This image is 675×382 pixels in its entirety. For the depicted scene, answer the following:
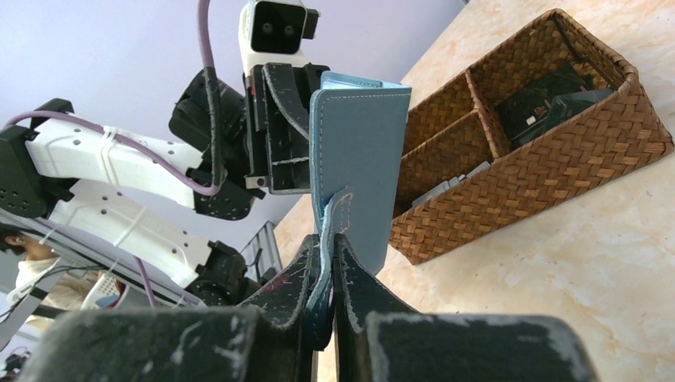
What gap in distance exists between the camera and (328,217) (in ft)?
0.421

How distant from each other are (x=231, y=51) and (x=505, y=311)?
68.1 centimetres

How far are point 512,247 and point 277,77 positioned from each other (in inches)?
10.26

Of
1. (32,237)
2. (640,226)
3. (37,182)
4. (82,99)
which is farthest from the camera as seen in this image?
(32,237)

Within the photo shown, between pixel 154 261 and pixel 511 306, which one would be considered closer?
pixel 511 306

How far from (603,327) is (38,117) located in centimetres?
57.2

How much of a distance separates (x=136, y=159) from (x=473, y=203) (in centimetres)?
35.2

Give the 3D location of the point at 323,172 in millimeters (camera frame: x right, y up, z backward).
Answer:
(-5, 7, -129)

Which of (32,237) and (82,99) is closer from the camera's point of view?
(82,99)

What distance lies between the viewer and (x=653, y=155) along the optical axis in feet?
0.887

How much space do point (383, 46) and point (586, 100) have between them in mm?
541

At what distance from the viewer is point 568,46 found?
0.392m

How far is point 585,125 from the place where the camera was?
10.30 inches

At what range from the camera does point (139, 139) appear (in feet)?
1.292

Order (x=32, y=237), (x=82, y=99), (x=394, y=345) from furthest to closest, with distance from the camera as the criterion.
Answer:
(x=32, y=237)
(x=82, y=99)
(x=394, y=345)

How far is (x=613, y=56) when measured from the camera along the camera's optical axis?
26.6 cm

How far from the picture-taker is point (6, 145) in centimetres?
34.9

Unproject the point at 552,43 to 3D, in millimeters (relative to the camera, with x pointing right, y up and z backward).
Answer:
(248, 170, -396)

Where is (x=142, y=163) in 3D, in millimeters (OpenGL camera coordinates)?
(-212, 29, -373)

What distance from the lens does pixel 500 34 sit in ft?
1.909

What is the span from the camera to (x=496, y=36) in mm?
586

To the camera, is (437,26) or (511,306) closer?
(511,306)

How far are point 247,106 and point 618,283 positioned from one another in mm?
305
